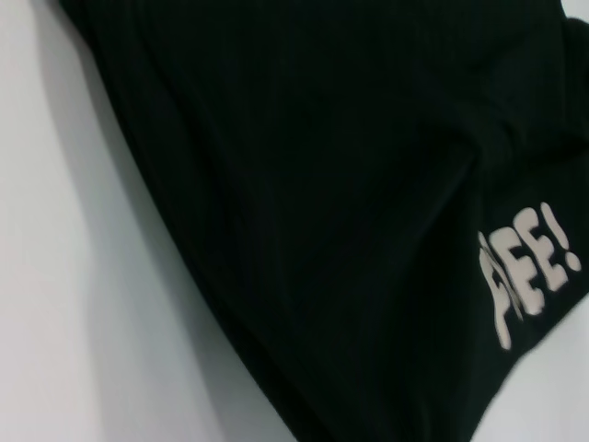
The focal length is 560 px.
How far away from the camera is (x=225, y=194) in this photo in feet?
0.849

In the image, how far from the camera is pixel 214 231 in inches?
10.12

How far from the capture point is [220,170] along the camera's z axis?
0.260 metres
